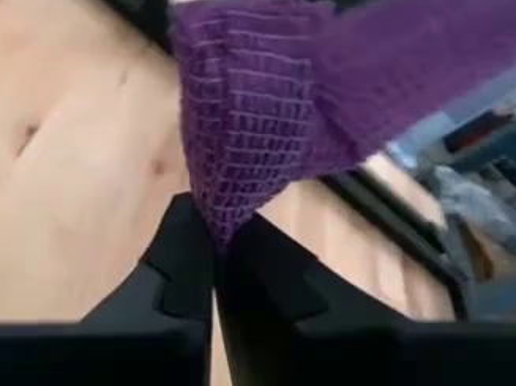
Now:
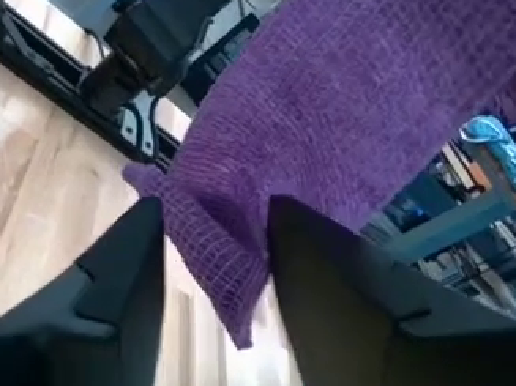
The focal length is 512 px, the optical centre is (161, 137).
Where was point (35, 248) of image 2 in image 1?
hidden
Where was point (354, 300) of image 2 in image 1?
on the gripper
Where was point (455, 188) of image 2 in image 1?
out of view
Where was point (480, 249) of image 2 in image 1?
out of view
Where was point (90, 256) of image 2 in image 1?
on the gripper
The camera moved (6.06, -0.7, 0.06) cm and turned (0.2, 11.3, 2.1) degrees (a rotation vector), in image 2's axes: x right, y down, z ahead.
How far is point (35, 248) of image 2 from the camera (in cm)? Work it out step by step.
In image 1: hidden, so can't triangulate
Estimated depth ~ 42.2 cm
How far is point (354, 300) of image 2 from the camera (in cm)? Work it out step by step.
In image 1: it moves with the camera, so can't triangulate
Estimated depth ~ 6.7 cm
